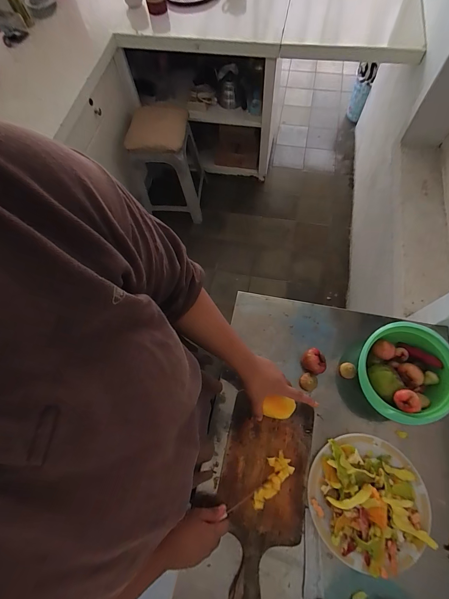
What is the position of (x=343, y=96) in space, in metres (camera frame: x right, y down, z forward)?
(0.837, -1.421, 2.005)

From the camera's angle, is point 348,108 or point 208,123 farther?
point 348,108

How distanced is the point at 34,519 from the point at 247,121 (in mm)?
1714

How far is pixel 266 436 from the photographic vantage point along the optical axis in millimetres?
596

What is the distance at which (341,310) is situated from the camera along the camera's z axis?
27.90 inches

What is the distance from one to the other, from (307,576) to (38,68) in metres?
1.856

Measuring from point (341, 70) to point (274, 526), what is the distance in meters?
2.716

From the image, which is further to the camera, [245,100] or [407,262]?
[245,100]

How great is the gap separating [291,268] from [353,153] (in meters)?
0.921

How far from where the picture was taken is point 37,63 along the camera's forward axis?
120.4cm

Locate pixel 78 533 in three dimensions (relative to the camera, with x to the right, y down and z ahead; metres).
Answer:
(-0.097, 0.155, 0.190)

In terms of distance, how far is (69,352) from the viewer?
0.191 metres

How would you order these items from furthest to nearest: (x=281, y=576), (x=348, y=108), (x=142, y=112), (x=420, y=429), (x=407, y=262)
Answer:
(x=348, y=108)
(x=142, y=112)
(x=407, y=262)
(x=420, y=429)
(x=281, y=576)

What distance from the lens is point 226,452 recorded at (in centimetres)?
58.7

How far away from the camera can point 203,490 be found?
25.12 inches

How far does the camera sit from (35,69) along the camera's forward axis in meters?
1.201

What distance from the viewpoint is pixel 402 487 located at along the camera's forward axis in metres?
0.529

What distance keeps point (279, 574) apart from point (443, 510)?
33.2 centimetres

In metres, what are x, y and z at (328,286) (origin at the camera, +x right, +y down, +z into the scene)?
(0.562, -0.068, 1.537)

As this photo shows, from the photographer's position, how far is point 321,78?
7.126 ft

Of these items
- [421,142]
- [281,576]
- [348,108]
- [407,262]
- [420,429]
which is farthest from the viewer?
[348,108]

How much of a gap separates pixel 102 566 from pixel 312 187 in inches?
78.77
